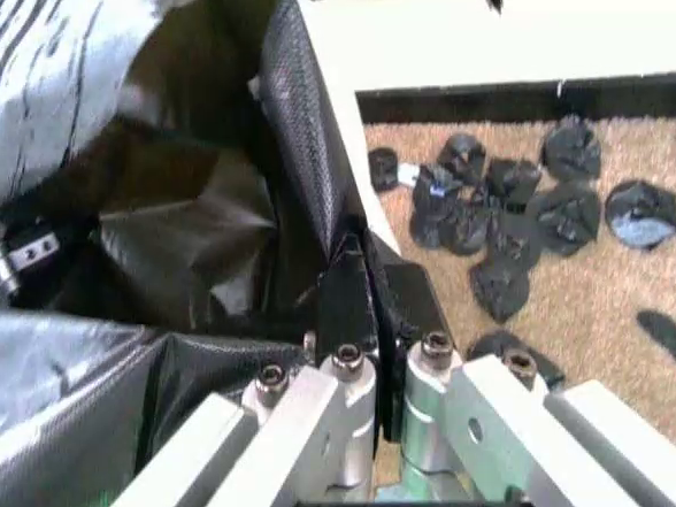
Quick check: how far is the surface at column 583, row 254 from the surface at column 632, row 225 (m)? 0.055 m
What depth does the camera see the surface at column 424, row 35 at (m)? 0.466 m
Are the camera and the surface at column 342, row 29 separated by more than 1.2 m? Nope
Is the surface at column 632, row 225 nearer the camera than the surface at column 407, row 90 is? Yep
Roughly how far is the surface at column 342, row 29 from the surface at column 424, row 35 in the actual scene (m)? 0.106 m
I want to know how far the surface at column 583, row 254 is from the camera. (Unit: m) 0.439 m
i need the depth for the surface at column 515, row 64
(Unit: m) 0.466 m
